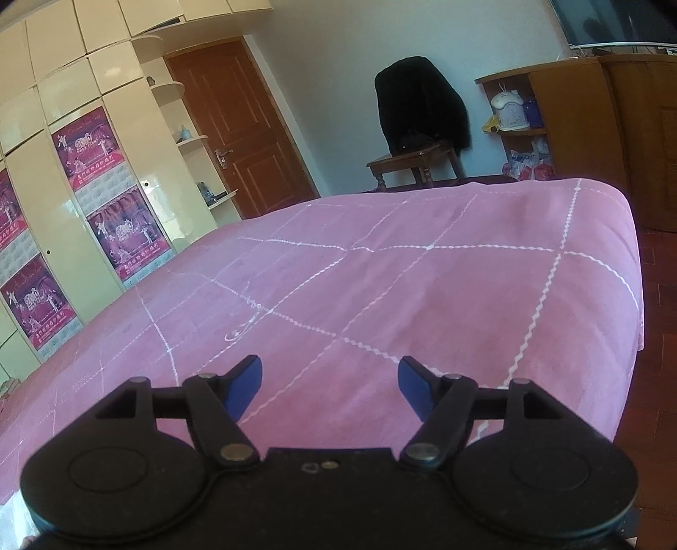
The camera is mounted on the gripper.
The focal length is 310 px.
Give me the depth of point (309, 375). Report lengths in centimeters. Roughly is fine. 23 cm
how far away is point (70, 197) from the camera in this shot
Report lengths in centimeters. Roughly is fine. 133 cm
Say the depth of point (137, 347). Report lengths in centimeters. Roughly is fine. 47 cm
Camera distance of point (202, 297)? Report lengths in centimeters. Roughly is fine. 53 cm
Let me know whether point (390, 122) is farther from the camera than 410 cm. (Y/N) N
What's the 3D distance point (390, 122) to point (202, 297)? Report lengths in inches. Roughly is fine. 76 in
